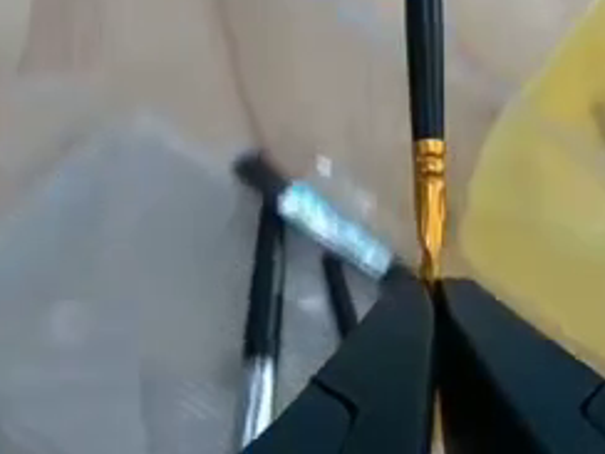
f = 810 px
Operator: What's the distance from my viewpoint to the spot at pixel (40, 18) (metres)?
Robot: 0.347 metres.
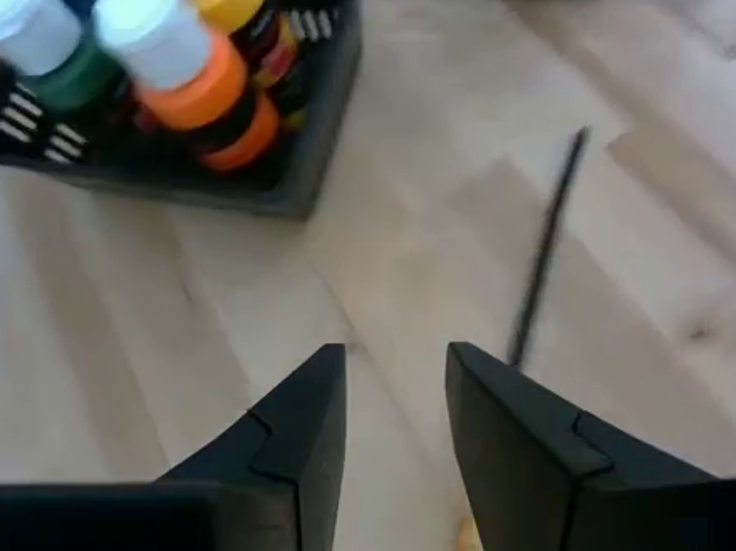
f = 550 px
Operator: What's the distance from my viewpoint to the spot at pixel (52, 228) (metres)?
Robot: 0.266 metres.
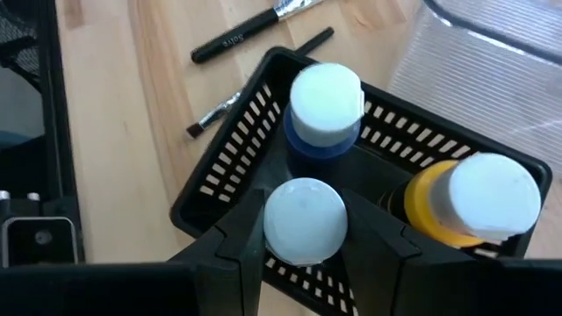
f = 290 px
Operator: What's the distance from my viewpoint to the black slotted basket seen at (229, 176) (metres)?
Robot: 0.176 metres.
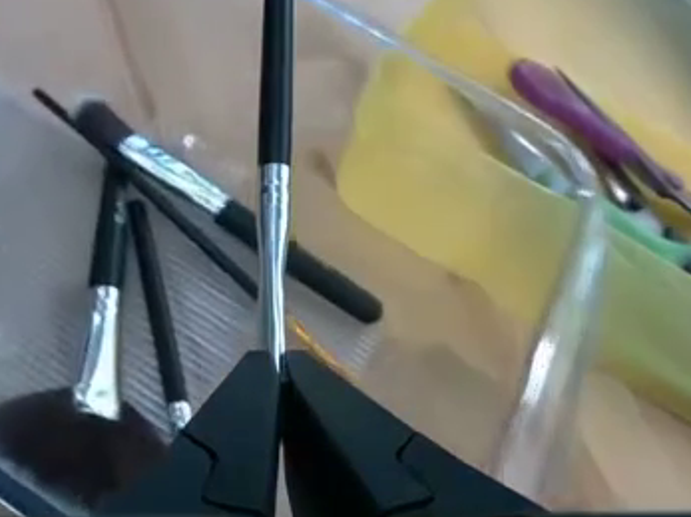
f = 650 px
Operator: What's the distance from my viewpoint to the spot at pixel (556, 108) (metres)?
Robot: 0.354 metres.
